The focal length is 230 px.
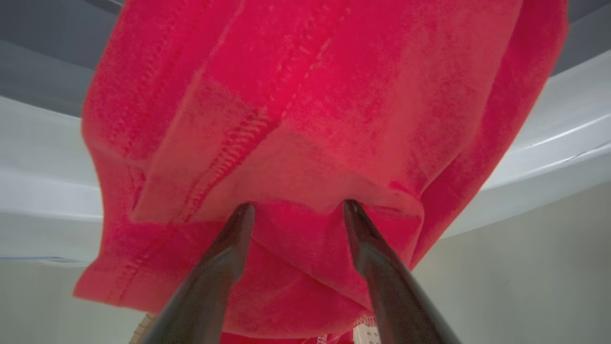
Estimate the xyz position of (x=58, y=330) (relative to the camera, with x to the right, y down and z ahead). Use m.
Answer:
(-0.319, 0.209, 0.271)

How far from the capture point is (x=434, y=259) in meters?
0.366

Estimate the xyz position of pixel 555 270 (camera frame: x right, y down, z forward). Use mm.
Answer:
(438, 180, 379)

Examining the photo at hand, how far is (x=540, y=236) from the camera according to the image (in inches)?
16.02

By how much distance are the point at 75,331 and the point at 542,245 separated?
73.9 cm

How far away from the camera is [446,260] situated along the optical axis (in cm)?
36.7

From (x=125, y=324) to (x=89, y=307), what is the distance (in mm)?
56

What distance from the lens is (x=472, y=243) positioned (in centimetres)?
38.5

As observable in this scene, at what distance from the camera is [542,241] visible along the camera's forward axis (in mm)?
402

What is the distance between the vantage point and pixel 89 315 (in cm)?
28.4

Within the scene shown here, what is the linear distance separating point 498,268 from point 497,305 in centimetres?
5.8

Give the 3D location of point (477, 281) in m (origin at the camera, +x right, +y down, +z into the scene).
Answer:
(0.271, 0.181, 0.357)

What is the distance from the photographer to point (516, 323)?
334mm

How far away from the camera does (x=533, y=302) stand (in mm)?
351

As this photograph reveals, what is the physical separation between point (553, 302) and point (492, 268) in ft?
0.385

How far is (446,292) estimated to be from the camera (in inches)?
13.58
